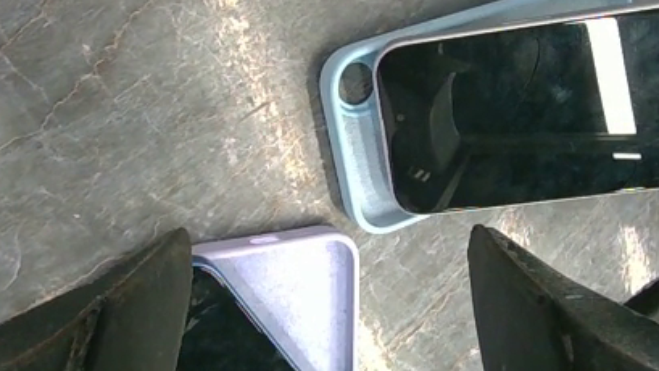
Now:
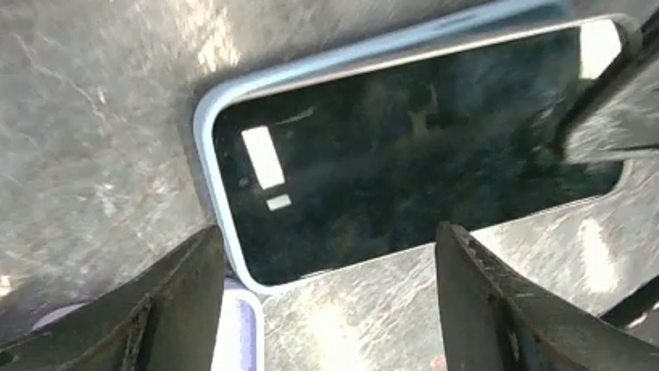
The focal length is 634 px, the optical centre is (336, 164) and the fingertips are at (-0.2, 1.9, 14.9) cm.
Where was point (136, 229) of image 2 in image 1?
[253, 178]
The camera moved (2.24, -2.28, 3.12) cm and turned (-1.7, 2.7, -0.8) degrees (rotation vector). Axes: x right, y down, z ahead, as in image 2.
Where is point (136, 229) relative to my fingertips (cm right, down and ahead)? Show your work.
Same point in image 1: (253, 178)
Lens distortion: small
Without the rotation = (253, 178) rotated by (1.7, -2.7, 0.8) degrees = (222, 158)
Parallax in x = 222 - 136 = 86 px
Pixels from centre = 222 - 336 = -114 px
Depth = (focal length · move right - pixels from centre · move ahead) / parallax = (634 · 2.24 - (-114) · 3.12) / 86 = (1420.16 - (-355.68)) / 86 = 1775.84 / 86 = 20.6 cm
Right of the camera = (x - centre x) · depth / focal length = (136 - 336) · 20.6 / 634 = -6.5 cm
Down from the camera = (y - centre y) · depth / focal length = (229 - 164) · 20.6 / 634 = 2.1 cm
From the fingertips = (right, down, depth) - fingertips = (-6.5, 2.1, 20.6) - (-0.2, 1.9, 14.9) = (-6.3, 0.2, 5.7) cm
Between the fingers? no
